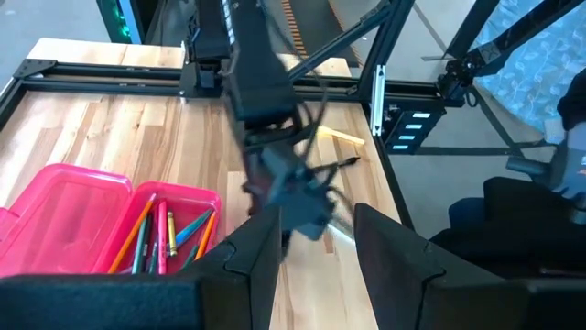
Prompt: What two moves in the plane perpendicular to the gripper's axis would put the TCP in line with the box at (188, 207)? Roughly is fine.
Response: left: 19 cm, then down: 18 cm

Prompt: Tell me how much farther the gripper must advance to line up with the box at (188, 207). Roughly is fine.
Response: approx. 35 cm

